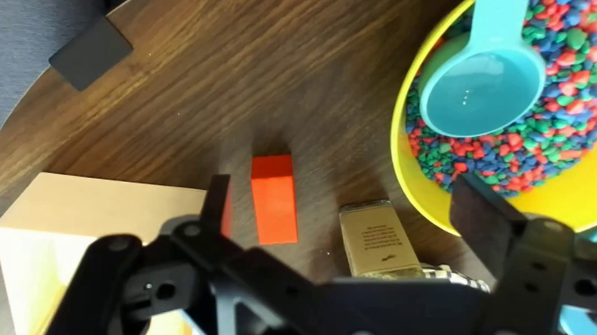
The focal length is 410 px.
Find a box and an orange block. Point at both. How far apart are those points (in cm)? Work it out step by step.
Box: pixel (379, 250), depth ≈ 28.2 cm
Orange block: pixel (272, 168), depth ≈ 28.5 cm
Difference across the image ≈ 9.2 cm
Depth difference = 28.5 − 28.2 = 0.3 cm
Straight-line distance = √(difference across the image² + depth difference²) = √(9.2² + 0.3²) = 9.2 cm
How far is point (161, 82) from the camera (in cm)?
27.3
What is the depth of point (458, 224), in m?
0.154
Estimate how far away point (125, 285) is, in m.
0.095
